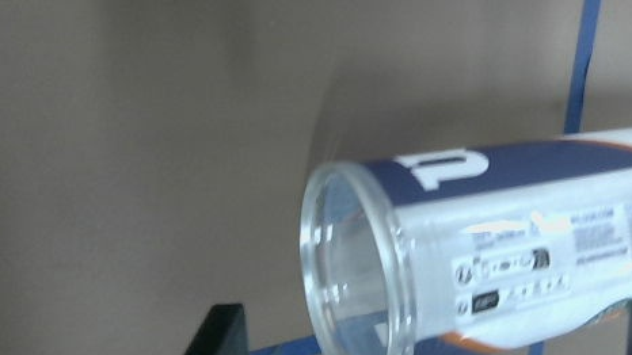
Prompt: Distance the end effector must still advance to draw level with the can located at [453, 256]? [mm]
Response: 38mm

